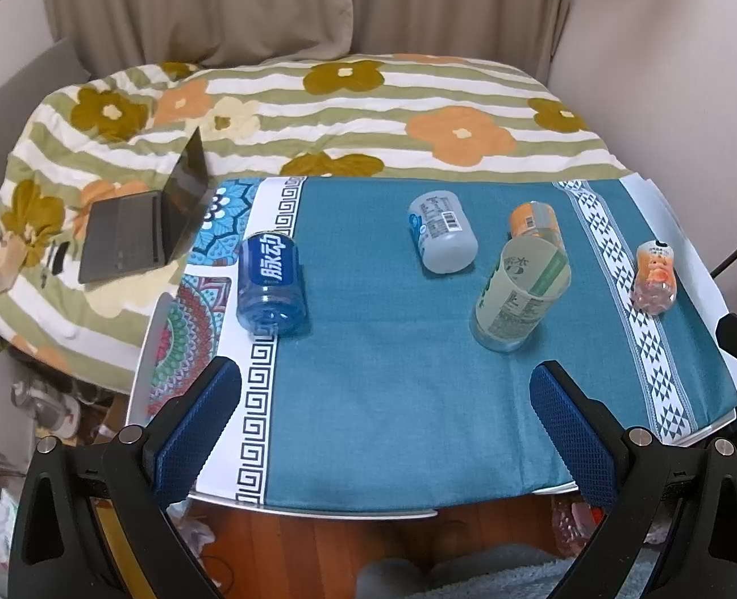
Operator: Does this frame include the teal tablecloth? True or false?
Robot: true
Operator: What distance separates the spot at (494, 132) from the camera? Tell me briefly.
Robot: 0.826m or so.
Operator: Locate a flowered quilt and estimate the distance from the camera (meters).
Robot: (390, 129), 0.825m
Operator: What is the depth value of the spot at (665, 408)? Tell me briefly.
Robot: Around 0.280m.
